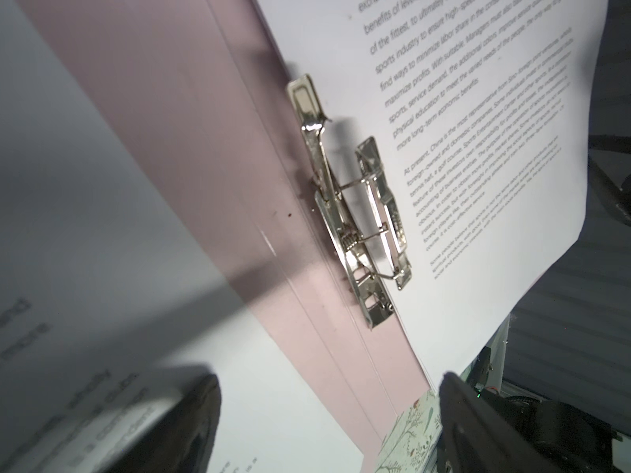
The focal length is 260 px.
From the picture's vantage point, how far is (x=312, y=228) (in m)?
0.117

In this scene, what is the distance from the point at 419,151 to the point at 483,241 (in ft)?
0.305

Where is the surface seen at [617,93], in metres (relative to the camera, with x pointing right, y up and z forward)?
(0.461, 0.204, 0.381)

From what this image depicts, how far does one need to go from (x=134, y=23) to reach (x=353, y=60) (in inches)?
2.63

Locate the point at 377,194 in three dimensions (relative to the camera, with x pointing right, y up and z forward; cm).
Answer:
(2.6, 1.6, 11.0)

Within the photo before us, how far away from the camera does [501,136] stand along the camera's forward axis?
0.155 meters

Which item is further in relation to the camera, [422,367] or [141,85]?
[422,367]

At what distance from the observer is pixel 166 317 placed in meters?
0.085

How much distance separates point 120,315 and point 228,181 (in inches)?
1.87

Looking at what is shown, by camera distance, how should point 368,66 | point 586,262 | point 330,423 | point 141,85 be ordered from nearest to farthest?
point 141,85 → point 368,66 → point 330,423 → point 586,262

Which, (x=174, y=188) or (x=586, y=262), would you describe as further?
(x=586, y=262)

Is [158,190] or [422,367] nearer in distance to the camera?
[158,190]

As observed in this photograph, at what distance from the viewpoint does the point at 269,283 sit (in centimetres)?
10.9

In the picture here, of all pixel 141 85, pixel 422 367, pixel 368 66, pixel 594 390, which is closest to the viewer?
pixel 141 85

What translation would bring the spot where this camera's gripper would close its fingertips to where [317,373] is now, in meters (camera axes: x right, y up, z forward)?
(-0.003, -0.014, 0.041)

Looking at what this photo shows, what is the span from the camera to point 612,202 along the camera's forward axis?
0.691ft

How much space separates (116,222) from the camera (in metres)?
0.073

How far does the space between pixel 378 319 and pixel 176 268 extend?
0.103 m

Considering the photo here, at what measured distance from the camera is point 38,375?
2.67 inches

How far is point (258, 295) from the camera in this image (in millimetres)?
107

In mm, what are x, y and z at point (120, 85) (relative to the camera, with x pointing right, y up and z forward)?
(-48, 35, 69)

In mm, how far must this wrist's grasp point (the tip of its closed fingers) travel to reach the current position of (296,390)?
41

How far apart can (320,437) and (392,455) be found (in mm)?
126

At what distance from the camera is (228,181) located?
0.294 feet

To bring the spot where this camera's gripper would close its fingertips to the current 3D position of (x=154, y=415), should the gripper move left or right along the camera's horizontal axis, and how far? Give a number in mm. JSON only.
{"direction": "left", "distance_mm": 55}

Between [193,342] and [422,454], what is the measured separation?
12.54 inches

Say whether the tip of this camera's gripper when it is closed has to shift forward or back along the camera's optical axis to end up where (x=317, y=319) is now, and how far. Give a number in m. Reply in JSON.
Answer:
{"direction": "forward", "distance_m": 0.035}
